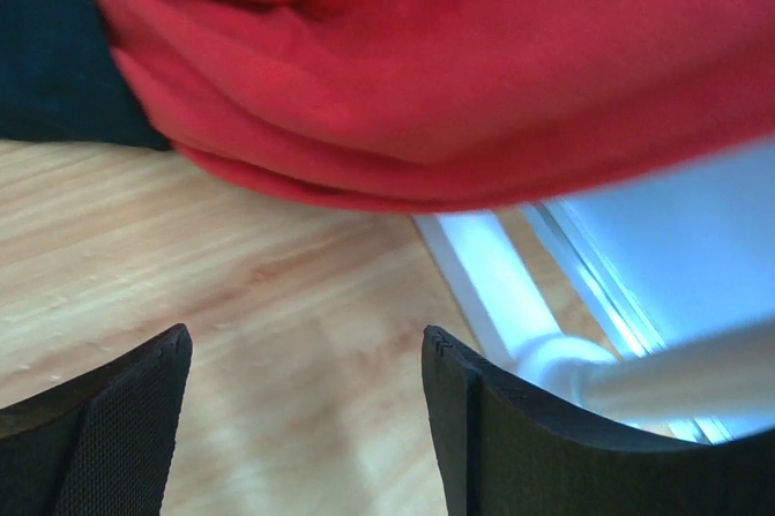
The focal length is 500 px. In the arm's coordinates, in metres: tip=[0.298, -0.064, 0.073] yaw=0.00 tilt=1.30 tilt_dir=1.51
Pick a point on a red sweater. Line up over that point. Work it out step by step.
Red sweater: at (357, 104)
Going straight down, the gripper lands at: (278, 382)
Error right in the image ≈ 0.003 m
Error up in the image ≈ 0.046 m
Image right, in the arm's axes = (cos(yaw), sin(yaw)) = (cos(0.00), sin(0.00)) = (1.000, 0.000)
Image up, in the arm's axes = (-sin(yaw), cos(yaw)) = (0.000, 1.000)
Move = error right · image right + error up · image up = 0.003 · (1.000, 0.000) + 0.046 · (0.000, 1.000) = (0.003, 0.046) m
New position = tip + move = (0.298, -0.064) + (0.003, 0.046) = (0.301, -0.018) m
Distance to move = √(0.003² + 0.046²) = 0.046 m
Lined up already (within 0.02 m)? 0.046 ≥ 0.02, so no
